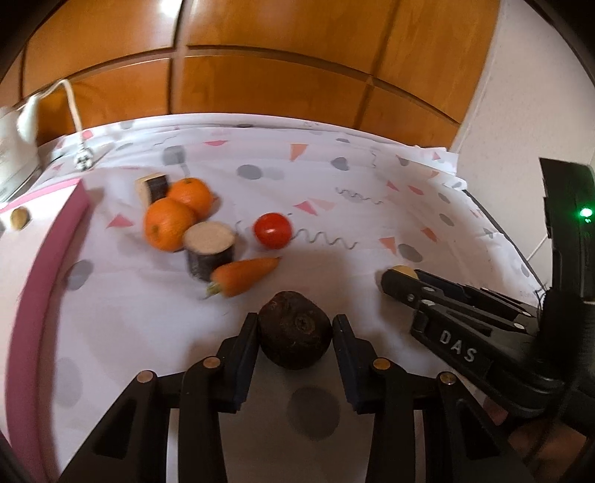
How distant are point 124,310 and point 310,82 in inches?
18.01

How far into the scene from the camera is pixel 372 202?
278 mm

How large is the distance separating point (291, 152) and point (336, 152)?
72mm

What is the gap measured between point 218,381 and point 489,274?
0.344 metres

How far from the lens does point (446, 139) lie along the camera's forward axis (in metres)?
0.519

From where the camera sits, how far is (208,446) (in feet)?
0.131

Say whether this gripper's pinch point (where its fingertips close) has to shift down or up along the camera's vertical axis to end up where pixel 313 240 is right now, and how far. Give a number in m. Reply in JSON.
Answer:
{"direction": "up", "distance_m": 0.051}

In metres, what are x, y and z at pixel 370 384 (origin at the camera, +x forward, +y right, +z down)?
(0.068, 0.026, 0.044)

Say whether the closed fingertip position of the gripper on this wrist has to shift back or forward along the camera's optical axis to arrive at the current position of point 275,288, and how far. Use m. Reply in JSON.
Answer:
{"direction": "forward", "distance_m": 0.025}

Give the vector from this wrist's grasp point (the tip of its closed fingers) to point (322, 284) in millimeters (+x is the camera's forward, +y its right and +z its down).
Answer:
(37, 20, -16)

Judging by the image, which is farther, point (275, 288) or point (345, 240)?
point (345, 240)

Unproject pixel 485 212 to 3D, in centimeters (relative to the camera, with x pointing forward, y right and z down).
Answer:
(44.3, 50.9, -12.4)

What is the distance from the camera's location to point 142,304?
0.387 feet

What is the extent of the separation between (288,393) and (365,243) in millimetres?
155

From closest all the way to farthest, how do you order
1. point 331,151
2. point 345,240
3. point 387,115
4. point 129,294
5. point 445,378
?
point 445,378, point 129,294, point 345,240, point 331,151, point 387,115

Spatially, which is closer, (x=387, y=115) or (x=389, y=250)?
(x=389, y=250)

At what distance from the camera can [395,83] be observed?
1.195 ft

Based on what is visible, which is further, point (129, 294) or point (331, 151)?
point (331, 151)

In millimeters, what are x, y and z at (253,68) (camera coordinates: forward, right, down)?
(294, -74, -337)

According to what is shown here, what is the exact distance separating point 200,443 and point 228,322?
9.0 centimetres

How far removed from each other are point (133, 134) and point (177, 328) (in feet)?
1.170

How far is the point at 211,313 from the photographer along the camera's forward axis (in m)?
0.129

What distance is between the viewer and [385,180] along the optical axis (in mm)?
335

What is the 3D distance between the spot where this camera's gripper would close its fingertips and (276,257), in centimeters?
5.9

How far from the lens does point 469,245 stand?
0.272 meters

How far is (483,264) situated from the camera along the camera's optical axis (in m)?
0.246

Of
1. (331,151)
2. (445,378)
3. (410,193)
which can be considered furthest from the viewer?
(410,193)
